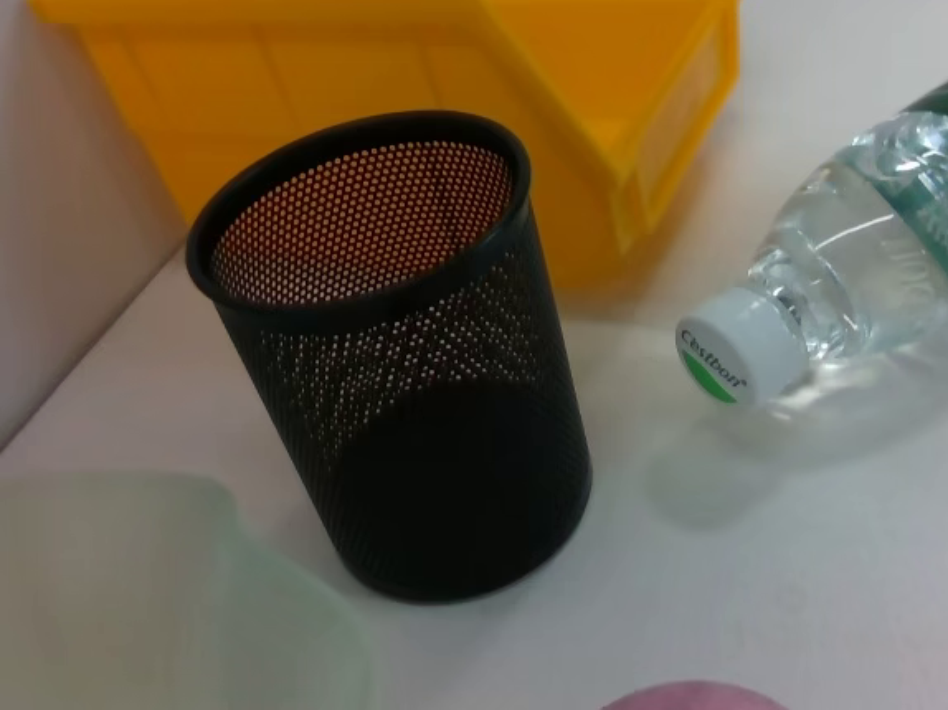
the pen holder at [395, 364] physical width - 7 centimeters
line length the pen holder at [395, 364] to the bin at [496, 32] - 11 centimeters
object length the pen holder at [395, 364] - 13 centimeters
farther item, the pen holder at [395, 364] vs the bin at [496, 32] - the bin
